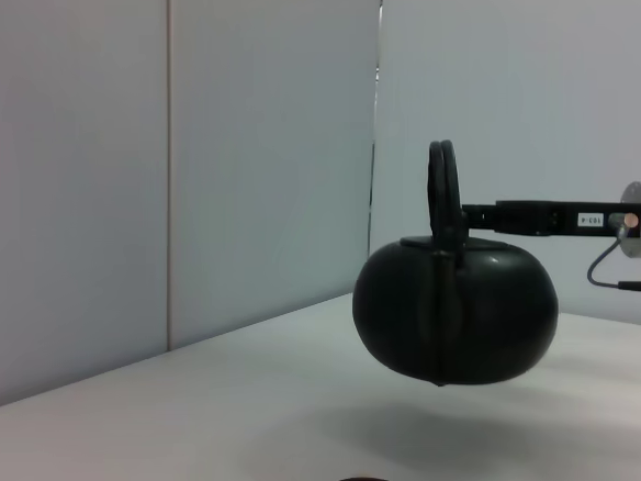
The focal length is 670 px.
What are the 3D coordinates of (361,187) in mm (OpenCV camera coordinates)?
(57, -74, 924)

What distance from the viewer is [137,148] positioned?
574 mm

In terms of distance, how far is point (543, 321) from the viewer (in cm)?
36.9

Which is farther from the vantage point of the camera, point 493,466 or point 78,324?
point 78,324

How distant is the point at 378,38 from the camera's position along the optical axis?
3.030 feet

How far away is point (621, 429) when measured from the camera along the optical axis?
48.6cm

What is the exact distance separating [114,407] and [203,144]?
265mm

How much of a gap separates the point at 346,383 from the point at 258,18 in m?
0.38

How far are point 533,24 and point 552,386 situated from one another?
46.3 centimetres

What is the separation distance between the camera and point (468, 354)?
35.7cm

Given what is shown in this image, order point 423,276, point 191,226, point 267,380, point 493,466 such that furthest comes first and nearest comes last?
point 191,226 → point 267,380 → point 493,466 → point 423,276

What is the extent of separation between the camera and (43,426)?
46.1 cm

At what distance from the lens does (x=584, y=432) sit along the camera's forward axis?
480 mm

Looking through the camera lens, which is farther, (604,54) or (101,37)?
(604,54)

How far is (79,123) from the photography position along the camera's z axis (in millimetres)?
522

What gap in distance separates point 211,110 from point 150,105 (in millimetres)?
79

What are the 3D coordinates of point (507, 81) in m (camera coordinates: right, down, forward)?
(0.233, -0.198, 0.847)

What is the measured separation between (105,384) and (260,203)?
268mm

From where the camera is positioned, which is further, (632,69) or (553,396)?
(632,69)

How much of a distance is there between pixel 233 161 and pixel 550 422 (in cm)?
38.4

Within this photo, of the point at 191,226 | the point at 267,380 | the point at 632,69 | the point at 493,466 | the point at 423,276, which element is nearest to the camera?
the point at 423,276

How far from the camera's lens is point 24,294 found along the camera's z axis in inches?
19.70

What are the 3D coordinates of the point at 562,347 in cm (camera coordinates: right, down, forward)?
(24.6, 10.9, 68.8)
